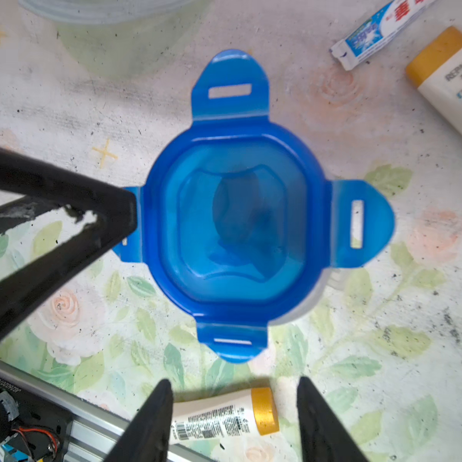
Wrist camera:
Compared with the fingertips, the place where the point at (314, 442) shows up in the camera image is lower.
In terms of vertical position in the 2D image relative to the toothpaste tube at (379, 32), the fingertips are further down.
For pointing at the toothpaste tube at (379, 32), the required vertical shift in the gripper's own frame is up.
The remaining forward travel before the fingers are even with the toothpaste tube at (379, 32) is 20.7 cm.
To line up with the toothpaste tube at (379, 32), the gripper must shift right.
